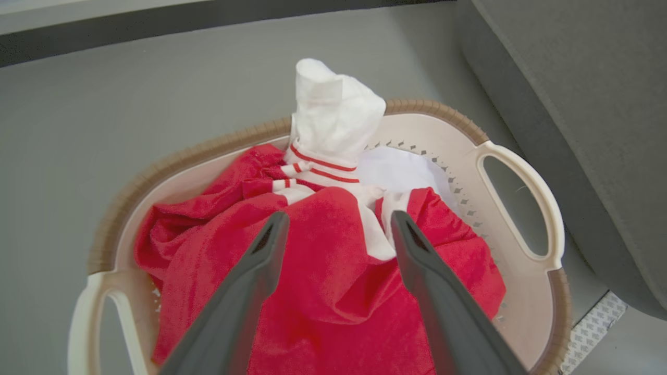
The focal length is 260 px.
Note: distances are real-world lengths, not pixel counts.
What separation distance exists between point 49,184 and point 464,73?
24.94 inches

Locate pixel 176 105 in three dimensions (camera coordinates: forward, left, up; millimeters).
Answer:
(336, 211, 124)

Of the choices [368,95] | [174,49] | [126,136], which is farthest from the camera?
[174,49]

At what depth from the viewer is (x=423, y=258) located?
80mm

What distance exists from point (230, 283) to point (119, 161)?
1.091 feet

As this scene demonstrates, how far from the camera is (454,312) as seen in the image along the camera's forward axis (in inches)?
2.49

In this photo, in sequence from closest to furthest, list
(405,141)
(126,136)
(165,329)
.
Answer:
(165,329)
(405,141)
(126,136)

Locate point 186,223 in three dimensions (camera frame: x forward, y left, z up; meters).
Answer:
(0.173, 0.100, -0.017)

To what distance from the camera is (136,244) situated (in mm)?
152

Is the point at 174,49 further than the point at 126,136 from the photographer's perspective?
Yes

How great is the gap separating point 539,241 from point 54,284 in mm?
624

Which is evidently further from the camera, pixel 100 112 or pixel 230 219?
pixel 100 112

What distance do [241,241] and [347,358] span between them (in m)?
0.11

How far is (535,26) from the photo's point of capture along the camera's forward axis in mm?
294

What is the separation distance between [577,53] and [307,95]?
1.040 ft

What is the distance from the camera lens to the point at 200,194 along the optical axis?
17.9 centimetres

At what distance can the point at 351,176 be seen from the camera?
0.751ft

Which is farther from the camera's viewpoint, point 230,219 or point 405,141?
point 405,141

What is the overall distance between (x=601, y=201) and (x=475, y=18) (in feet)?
0.99

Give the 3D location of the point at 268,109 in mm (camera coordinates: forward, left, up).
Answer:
(360, 93, 126)

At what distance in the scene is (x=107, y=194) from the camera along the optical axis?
288 mm

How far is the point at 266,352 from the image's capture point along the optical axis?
158 mm

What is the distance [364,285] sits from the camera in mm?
177
